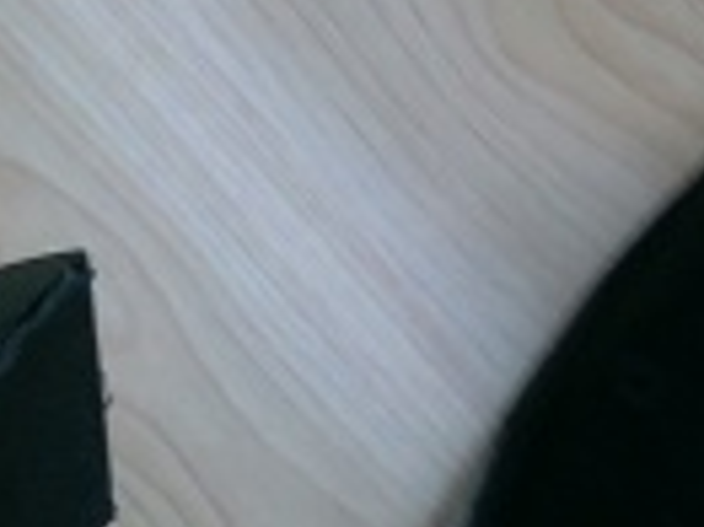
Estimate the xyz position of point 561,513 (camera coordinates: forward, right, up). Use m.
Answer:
(0.197, 0.036, -0.042)

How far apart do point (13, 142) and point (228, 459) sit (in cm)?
7.3

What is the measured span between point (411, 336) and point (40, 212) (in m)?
0.072

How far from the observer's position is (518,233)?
8.84 inches

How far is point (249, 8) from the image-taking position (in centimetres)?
23.8

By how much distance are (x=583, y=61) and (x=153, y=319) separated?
100mm

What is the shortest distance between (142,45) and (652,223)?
106 millimetres

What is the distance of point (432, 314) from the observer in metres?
0.219

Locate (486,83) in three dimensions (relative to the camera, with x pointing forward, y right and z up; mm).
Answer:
(234, 28, 36)

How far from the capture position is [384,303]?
0.719 feet

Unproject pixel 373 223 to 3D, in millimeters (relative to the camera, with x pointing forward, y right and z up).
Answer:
(224, 5, 8)

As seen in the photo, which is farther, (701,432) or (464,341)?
(464,341)

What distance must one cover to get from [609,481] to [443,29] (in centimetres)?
9.7

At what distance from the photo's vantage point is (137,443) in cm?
21.0

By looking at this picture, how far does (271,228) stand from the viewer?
22.3 centimetres

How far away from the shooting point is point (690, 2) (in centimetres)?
24.1

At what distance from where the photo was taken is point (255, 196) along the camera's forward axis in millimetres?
225

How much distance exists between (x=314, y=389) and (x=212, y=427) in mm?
19

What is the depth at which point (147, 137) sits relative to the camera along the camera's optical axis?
0.228 metres
